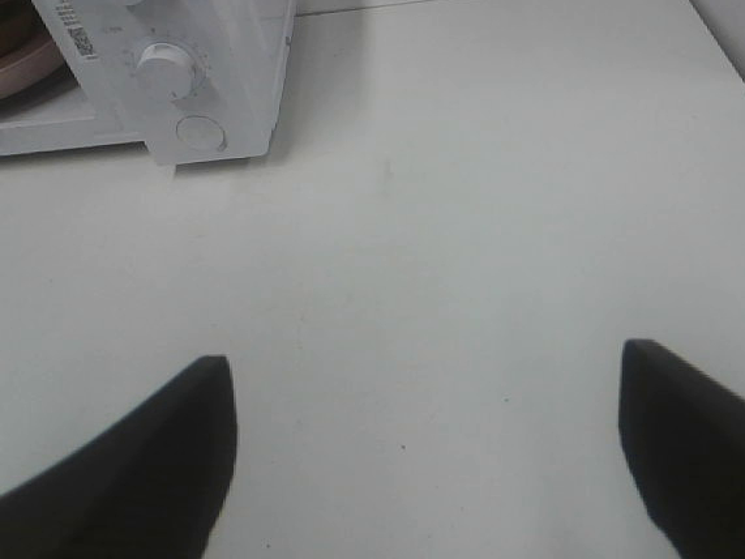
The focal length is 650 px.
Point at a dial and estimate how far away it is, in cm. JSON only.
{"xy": [166, 68], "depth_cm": 44.9}
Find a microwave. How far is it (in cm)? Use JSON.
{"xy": [154, 37], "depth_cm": 44.8}
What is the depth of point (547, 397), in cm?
38.8
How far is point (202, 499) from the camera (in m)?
0.102
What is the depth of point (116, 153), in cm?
57.9
